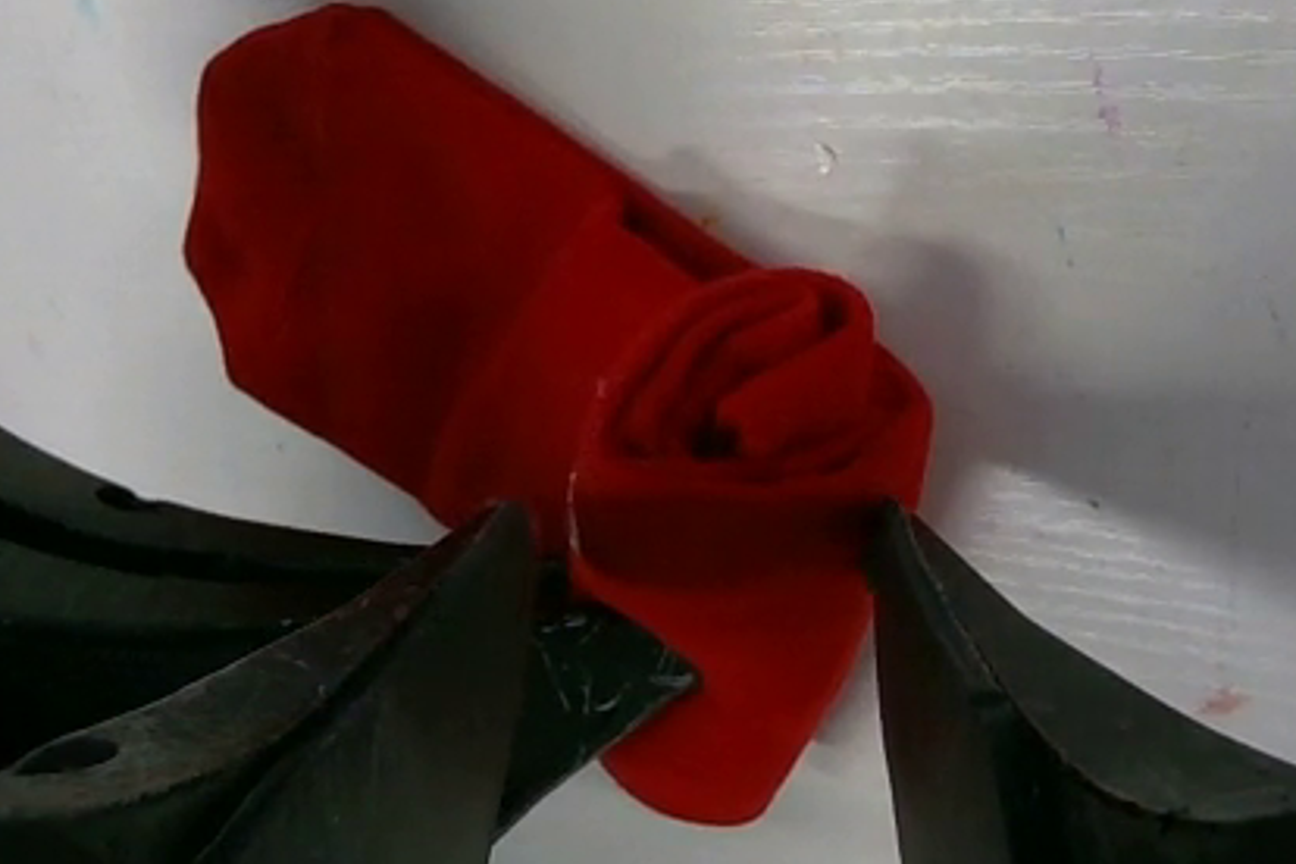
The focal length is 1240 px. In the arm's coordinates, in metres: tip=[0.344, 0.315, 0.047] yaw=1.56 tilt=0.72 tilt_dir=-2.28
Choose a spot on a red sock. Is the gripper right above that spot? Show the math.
Red sock: at (442, 286)
Spot straight below the gripper: (698, 541)
Gap right in the image ~ -0.062 m
Gap up in the image ~ 0.014 m
Image right, in the arm's axes = (cos(yaw), sin(yaw)) = (cos(1.56), sin(1.56)) = (0.011, 1.000)
Image up, in the arm's axes = (-sin(yaw), cos(yaw)) = (-1.000, 0.011)
Move = gap right * image right + gap up * image up = -0.062 * (0.011, 1.000) + 0.014 * (-1.000, 0.011) = (-0.015, -0.062) m
Target = tip + move = (0.344, 0.315) + (-0.015, -0.062) = (0.329, 0.253) m
Length of the move = sqrt((-0.015)**2 + (-0.062)**2) = 0.064 m
Lined up (within 0.02 m)? 0.064 >= 0.02, so no
